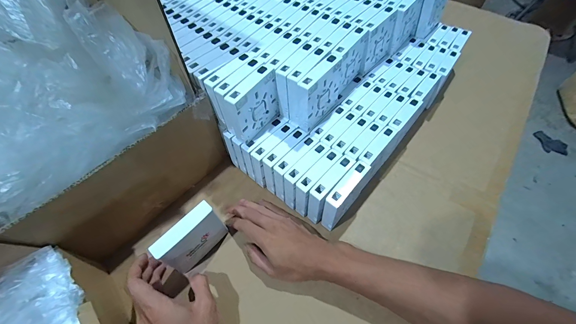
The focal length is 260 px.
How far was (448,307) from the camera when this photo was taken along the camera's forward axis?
28.3cm

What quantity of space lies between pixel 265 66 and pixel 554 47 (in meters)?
2.753

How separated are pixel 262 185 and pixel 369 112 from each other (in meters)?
0.221

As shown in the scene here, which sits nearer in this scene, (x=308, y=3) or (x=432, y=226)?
(x=432, y=226)

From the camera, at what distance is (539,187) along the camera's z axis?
4.082 ft

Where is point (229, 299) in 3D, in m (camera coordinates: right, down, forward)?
(-0.081, 0.189, 0.357)

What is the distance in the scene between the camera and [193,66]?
1.232 ft

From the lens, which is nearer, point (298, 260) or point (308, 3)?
point (298, 260)

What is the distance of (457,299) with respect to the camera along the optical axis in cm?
28.1

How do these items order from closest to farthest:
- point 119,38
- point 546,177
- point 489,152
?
1. point 119,38
2. point 489,152
3. point 546,177

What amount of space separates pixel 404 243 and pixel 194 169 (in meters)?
0.357

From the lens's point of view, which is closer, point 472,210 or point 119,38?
point 119,38

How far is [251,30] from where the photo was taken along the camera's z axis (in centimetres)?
42.4

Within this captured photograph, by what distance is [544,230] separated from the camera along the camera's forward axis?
114.0 centimetres

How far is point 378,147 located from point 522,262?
1.136 m

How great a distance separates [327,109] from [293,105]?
64 mm

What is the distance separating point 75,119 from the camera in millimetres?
296

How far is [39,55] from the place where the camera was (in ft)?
1.069

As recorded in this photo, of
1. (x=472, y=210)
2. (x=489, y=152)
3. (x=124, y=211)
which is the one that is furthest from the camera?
(x=489, y=152)

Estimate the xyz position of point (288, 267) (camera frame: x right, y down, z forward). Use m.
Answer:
(0.000, 0.137, 0.335)

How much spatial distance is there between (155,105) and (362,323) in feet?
1.261

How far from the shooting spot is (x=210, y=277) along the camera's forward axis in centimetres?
37.0

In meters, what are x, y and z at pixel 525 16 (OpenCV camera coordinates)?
(1.728, -1.060, 1.886)
